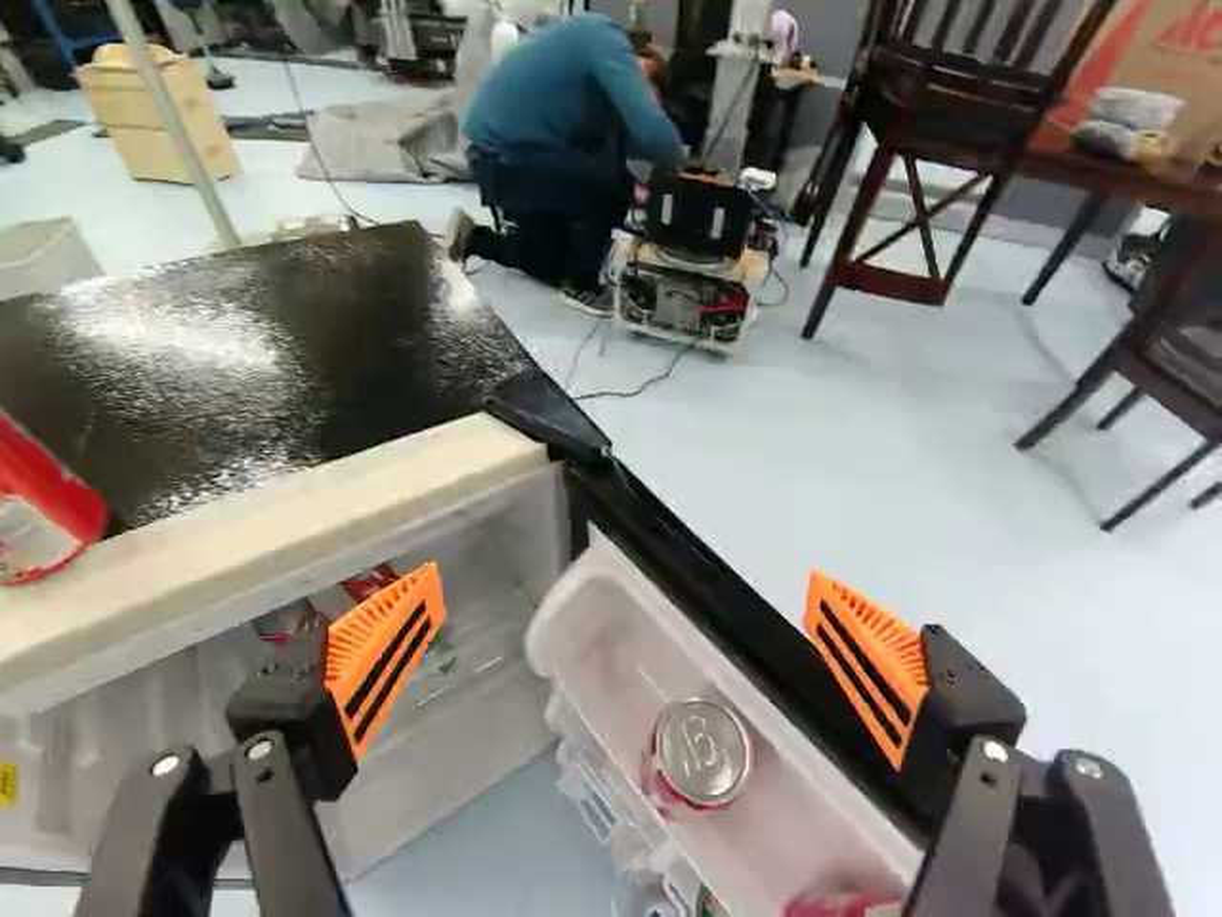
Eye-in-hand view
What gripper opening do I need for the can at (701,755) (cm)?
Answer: 5.4 cm.
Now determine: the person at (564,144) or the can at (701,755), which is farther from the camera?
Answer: The person.
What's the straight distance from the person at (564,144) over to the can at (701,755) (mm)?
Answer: 1789 mm.
